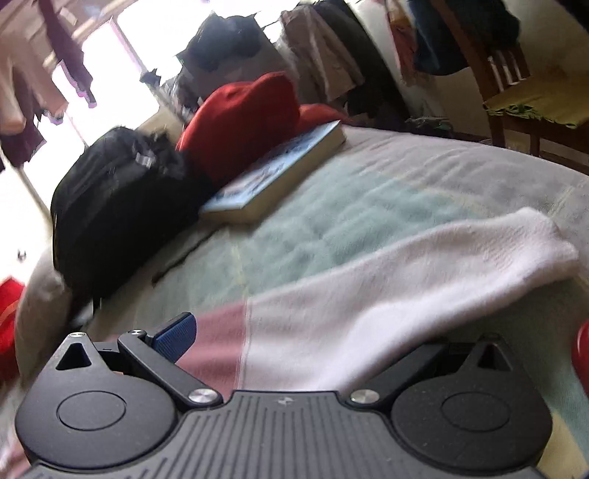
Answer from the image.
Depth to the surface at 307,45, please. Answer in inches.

50.7 inches

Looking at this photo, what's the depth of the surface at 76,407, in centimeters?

3.9 centimeters

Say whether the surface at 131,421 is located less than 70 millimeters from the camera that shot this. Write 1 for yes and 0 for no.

1

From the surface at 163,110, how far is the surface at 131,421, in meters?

2.465 meters

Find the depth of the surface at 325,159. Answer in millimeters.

417 millimeters

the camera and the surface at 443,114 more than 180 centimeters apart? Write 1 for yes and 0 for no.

0

